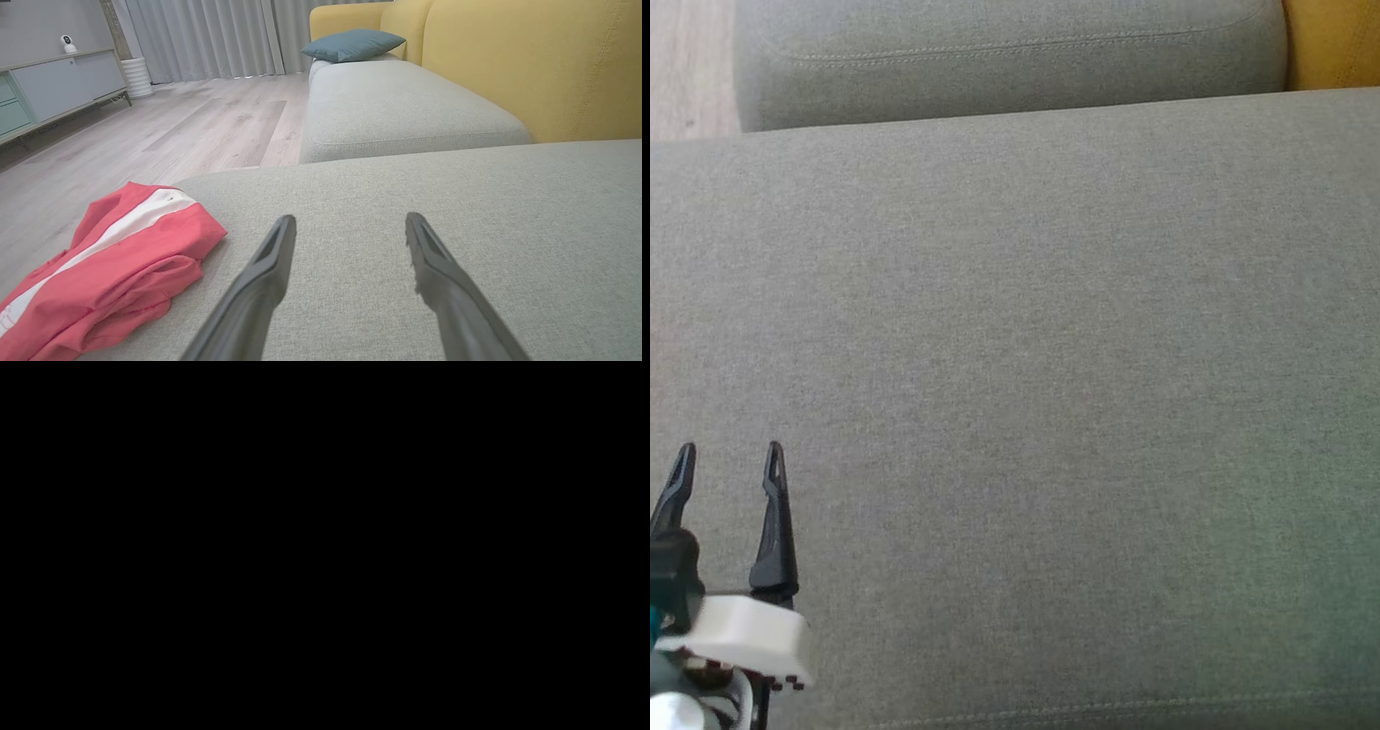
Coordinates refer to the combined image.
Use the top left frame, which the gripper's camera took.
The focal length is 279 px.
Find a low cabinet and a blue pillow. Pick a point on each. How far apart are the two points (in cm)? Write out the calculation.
Low cabinet: at (41, 88), depth ≈ 165.3 cm
Blue pillow: at (353, 43), depth ≈ 157.2 cm
Difference in the image plane ≈ 198.8 cm
Depth difference = 165.3 - 157.2 = 8.1 cm
Straight-line distance = √(difference in the image plane² + depth difference²) = √(198.8² + 8.1²) = 199.0 cm
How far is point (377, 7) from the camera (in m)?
2.451
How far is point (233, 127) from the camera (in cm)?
178.5
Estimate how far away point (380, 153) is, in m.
0.634
